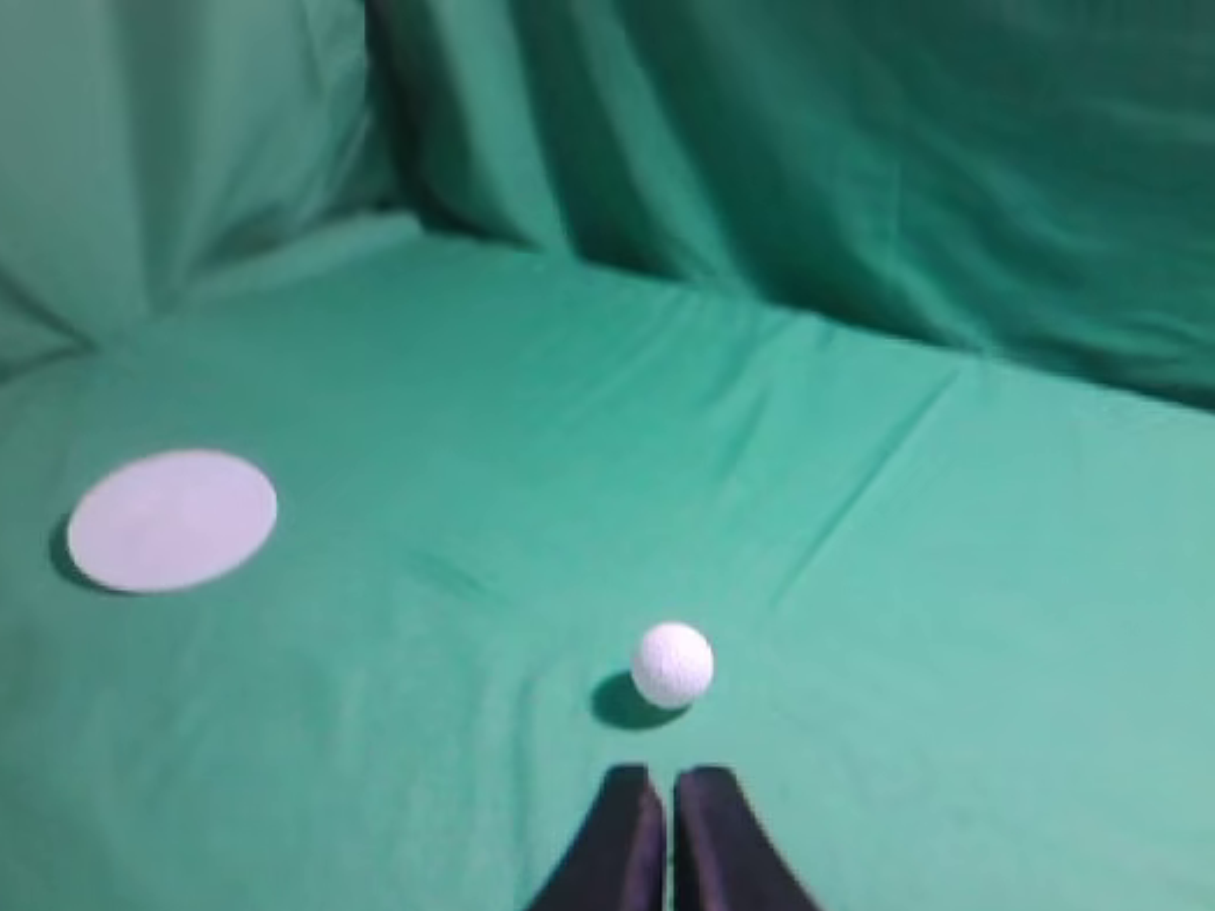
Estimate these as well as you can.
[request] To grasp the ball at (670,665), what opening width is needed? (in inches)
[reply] 1.5 in
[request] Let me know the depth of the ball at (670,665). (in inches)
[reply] It's 21.1 in away.
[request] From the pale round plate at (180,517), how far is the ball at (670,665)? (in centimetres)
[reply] It's about 35.3 cm.
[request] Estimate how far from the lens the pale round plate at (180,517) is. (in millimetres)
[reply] Its depth is about 707 mm.
